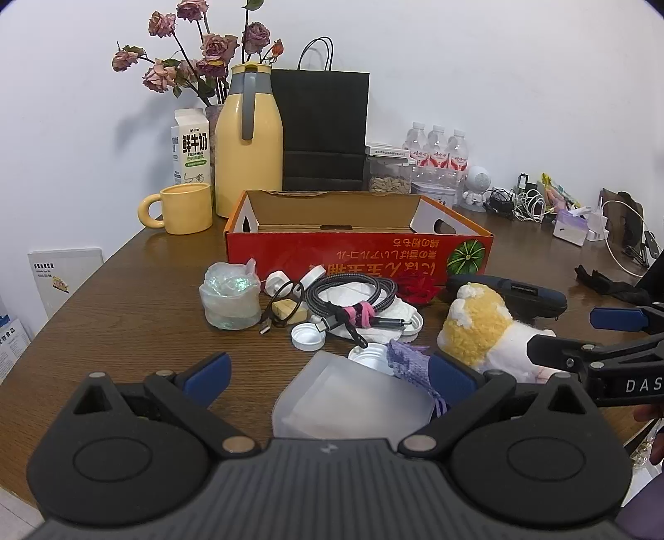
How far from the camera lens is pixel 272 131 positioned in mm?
535

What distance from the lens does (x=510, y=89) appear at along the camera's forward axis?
28.29 inches

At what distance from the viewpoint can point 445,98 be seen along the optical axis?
734 millimetres

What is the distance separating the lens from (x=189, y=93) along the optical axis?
0.666m

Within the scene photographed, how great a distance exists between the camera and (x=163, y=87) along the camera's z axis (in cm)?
47.2

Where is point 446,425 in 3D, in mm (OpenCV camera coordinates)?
(28, 35, 64)

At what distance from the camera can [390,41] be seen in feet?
2.133

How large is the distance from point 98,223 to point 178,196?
1.910 feet

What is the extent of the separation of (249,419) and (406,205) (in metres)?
0.481

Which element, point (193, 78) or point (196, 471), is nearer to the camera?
point (196, 471)

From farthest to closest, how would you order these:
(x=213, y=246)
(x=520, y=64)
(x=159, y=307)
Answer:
(x=520, y=64), (x=213, y=246), (x=159, y=307)

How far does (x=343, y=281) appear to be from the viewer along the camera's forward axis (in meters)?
0.331

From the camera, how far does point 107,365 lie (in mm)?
215

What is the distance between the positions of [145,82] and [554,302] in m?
0.765

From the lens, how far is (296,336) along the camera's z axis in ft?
0.865

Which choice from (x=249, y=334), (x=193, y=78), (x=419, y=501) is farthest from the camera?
(x=193, y=78)

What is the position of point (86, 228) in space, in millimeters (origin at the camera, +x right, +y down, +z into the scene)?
(-811, -163, 785)

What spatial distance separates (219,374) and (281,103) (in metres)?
0.671

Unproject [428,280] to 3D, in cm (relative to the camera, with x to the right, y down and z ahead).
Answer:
(10.6, 0.3, 32.4)

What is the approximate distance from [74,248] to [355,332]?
108.3cm

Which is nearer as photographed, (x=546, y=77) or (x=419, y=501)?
(x=419, y=501)

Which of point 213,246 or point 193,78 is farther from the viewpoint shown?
point 193,78

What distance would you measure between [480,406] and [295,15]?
0.903m
